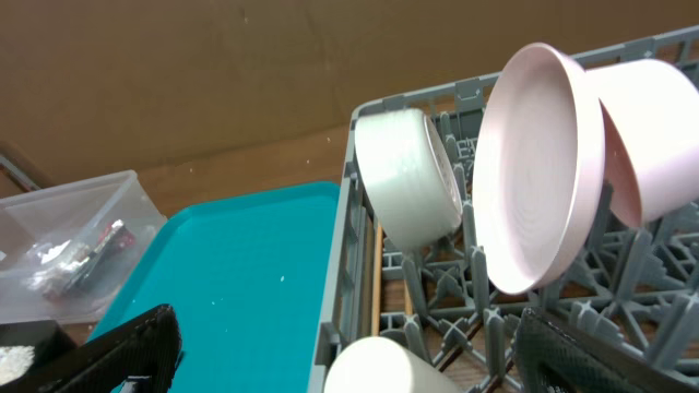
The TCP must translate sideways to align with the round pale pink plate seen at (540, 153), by fifteen centimetres right.
